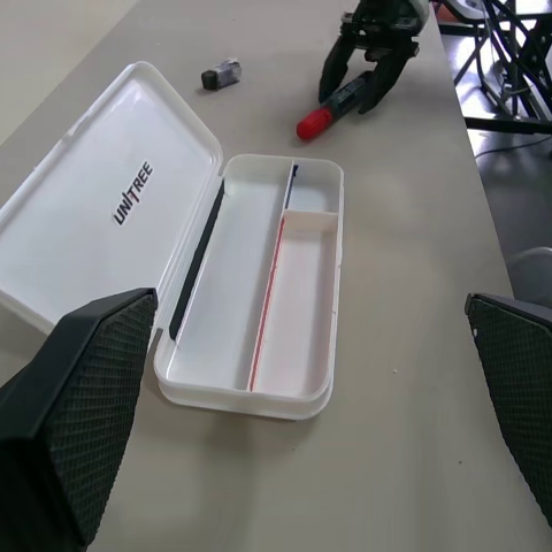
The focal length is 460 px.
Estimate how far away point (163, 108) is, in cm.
28.2
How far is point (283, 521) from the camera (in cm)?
19.1
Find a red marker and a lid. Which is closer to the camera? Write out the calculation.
Red marker: at (347, 97), depth ~ 39.3 cm
Lid: at (97, 224), depth ~ 21.9 cm
Comparison: 21.9 < 39.3
Closer: lid
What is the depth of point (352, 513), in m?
0.193
